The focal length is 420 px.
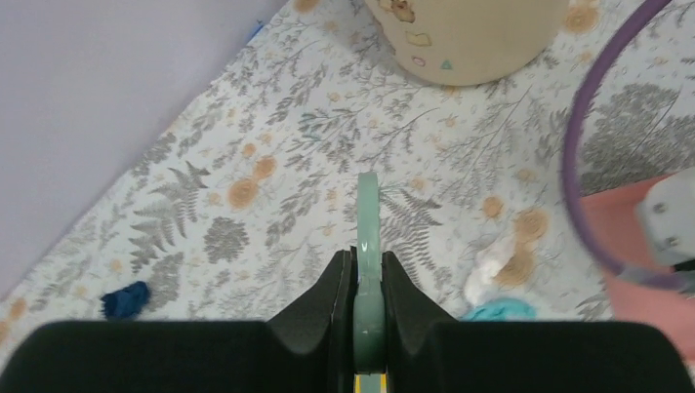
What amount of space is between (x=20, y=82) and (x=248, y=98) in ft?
0.788

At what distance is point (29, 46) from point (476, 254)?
50.4cm

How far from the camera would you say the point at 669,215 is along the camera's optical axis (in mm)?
219

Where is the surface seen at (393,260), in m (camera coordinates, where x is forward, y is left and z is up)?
(0.127, -0.014, -0.020)

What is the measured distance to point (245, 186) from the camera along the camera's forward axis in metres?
0.519

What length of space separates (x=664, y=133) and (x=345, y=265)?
1.282 feet

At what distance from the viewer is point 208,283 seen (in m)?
0.488

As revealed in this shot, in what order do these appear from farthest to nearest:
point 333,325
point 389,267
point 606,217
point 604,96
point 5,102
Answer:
1. point 5,102
2. point 604,96
3. point 606,217
4. point 389,267
5. point 333,325

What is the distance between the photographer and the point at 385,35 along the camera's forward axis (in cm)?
42.8

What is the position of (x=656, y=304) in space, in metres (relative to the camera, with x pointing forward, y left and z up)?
(0.323, -0.252, -0.089)

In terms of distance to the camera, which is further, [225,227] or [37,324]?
[37,324]

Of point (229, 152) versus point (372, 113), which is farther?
point (229, 152)

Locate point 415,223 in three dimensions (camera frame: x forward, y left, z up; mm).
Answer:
(424, -70, -28)

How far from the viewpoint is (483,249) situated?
390mm

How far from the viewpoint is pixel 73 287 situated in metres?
0.561

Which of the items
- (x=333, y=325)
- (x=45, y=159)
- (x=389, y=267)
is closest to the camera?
(x=333, y=325)

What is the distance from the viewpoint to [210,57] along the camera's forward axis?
0.599 metres

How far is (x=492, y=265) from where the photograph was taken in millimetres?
381

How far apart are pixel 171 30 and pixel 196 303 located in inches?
13.39

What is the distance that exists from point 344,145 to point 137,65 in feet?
0.931

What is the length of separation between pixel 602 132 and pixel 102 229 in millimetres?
613

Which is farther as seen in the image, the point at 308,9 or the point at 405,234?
the point at 308,9

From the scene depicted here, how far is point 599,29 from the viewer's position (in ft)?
1.395
